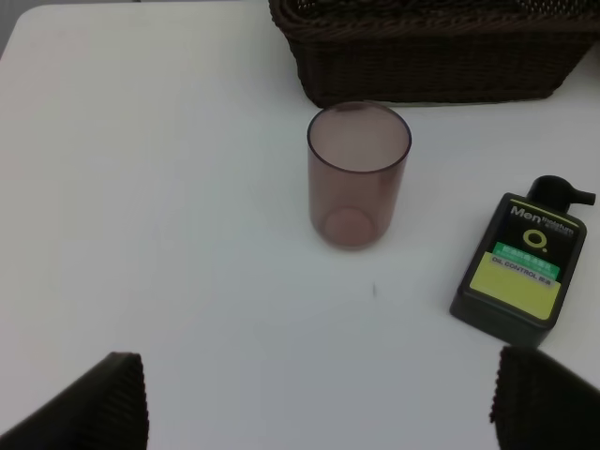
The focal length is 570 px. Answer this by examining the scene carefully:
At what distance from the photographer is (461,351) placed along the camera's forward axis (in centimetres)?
39.8

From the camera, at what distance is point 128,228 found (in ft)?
1.53

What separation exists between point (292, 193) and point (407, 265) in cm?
11.6

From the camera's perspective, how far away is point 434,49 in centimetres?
48.4

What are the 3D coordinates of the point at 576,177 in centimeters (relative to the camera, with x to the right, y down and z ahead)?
(24.0, -3.8, 49.8)

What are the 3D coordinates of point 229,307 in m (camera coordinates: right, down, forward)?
(-0.051, 0.064, 0.420)

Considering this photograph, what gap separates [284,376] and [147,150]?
25.1 cm

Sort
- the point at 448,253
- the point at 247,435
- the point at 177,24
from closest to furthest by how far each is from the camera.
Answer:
1. the point at 247,435
2. the point at 448,253
3. the point at 177,24

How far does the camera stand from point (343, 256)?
0.45 meters

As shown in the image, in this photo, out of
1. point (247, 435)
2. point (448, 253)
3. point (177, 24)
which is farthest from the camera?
point (177, 24)

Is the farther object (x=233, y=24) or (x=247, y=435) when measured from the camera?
(x=233, y=24)

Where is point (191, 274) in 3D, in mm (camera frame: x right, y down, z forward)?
(-82, 40, 438)

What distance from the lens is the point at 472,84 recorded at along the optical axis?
20.88 inches

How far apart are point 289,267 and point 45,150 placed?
0.26 meters

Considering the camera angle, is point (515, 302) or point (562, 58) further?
point (562, 58)

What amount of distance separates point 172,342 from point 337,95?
27.7 centimetres

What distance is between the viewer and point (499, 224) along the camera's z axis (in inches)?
16.49

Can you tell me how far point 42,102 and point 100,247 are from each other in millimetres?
198

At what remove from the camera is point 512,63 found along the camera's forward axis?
1.651 feet

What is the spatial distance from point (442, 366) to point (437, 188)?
16.3cm

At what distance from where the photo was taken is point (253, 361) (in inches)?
15.50

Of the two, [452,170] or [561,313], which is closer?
[561,313]

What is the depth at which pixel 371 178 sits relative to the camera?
370mm
